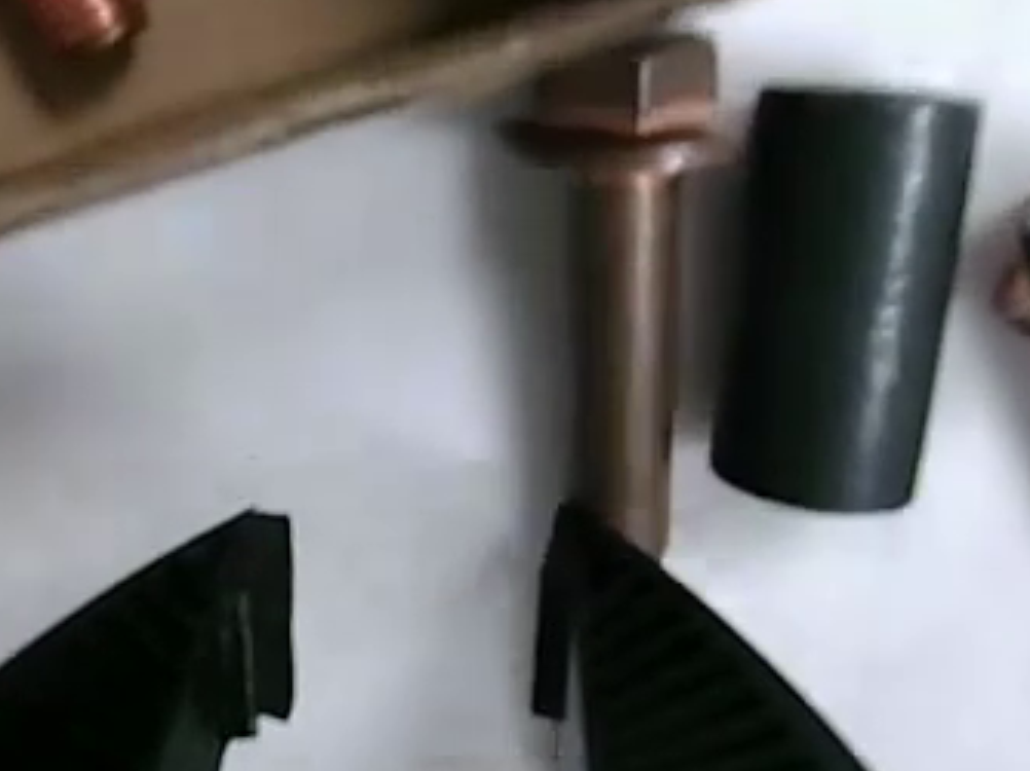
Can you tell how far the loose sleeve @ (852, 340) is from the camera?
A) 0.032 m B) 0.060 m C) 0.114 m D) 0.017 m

C) 0.114 m

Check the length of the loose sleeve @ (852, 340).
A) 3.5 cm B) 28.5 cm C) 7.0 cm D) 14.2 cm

A) 3.5 cm

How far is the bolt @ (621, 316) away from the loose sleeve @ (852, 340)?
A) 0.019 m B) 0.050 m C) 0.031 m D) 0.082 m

A) 0.019 m

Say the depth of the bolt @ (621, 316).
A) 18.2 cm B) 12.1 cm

B) 12.1 cm

